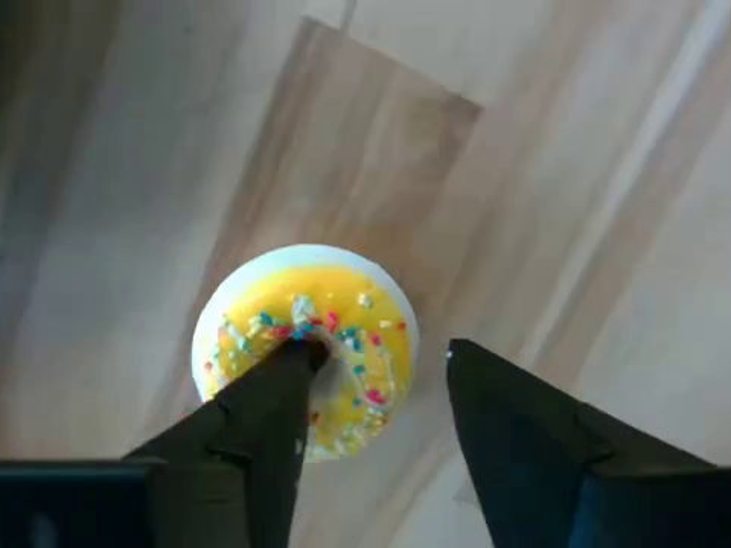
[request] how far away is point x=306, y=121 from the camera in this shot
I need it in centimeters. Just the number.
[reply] 10.7
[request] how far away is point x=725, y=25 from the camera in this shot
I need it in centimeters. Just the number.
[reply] 12.1
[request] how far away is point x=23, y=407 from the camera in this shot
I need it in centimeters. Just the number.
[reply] 11.1
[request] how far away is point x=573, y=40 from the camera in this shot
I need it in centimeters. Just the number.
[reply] 11.4
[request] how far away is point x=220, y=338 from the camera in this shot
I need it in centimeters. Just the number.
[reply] 9.7
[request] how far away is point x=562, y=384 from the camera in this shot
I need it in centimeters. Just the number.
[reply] 14.2
